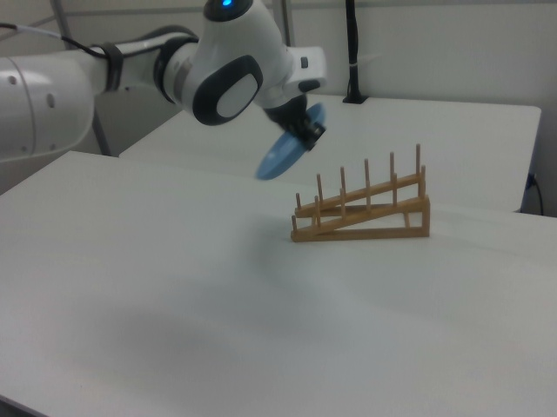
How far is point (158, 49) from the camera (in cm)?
74.4
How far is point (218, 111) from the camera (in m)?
0.716
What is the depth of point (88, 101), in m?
0.589
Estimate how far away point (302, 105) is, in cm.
85.6
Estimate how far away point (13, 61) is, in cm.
55.6
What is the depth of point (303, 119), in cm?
87.4
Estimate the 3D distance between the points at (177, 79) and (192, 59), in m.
0.034
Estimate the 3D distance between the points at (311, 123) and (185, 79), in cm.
25.4
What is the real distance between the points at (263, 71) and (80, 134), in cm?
27.6
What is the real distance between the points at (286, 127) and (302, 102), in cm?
8.4
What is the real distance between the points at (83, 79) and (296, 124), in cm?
39.6
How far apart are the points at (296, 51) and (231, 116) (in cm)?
16.2
